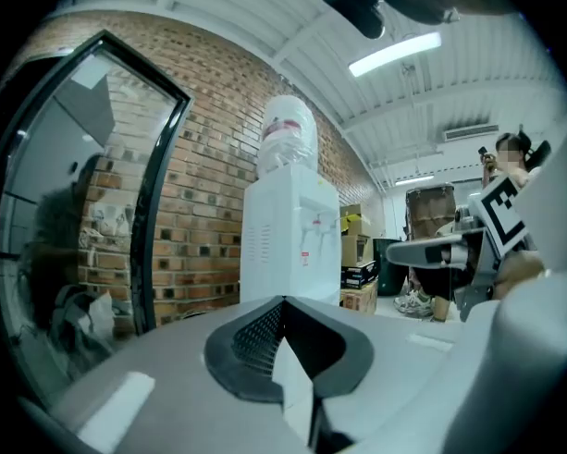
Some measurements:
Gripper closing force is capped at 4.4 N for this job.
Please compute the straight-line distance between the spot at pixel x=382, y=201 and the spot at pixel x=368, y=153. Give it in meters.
1.98
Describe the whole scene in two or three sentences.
The view is a fisheye shot of an indoor space with a brick wall, a dark-framed glass panel on the left and a white ceiling with bright strip lights. A white water cooler stands near the middle with boxes stacked behind it. On the right there's a person with a blurred face, and a black and white square marker closer to the camera.
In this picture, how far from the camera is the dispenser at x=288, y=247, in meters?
0.36
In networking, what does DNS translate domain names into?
IP addresses
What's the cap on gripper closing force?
4.4 N
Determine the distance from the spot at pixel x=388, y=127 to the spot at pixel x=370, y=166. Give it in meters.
1.22
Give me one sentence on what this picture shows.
A wide-angle wrist or gripper camera view of a room with a brick wall, a white water dispenser, stacked boxes and a person off to the right.
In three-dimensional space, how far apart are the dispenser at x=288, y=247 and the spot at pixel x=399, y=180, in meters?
5.59
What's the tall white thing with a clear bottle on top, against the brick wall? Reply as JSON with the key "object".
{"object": "water dispenser"}
